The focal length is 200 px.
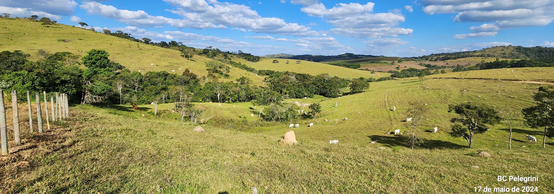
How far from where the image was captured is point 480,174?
1133cm

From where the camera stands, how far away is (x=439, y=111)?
165ft

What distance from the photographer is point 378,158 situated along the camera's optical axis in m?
15.0

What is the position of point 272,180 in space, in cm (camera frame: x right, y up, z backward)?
(-24, -427, -997)

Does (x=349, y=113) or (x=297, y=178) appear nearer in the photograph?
(x=297, y=178)

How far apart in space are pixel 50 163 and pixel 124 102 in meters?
68.3

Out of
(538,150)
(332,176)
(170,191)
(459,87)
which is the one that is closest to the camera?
(170,191)

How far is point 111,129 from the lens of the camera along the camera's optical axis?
16.1 meters

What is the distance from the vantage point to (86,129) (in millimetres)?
14422

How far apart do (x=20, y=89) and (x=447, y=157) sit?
44957mm

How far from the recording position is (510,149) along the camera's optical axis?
70.7 feet

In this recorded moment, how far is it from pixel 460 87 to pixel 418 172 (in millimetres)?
86813

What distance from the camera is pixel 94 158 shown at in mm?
9555

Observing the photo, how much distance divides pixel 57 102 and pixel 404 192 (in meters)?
25.7

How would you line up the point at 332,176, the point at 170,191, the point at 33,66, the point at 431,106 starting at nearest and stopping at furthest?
the point at 170,191 < the point at 332,176 < the point at 33,66 < the point at 431,106

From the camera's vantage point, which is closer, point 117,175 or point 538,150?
point 117,175

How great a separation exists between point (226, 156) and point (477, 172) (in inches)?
623

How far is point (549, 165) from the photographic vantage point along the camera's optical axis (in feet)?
42.9

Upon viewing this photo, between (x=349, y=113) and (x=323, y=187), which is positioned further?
(x=349, y=113)

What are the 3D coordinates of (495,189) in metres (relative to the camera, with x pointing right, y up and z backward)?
(10.63, -4.46, -9.50)

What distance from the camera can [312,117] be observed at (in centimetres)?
6056

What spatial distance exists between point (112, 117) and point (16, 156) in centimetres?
1667

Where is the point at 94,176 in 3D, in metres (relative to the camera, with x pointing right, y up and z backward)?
(-7.31, -3.17, -7.81)
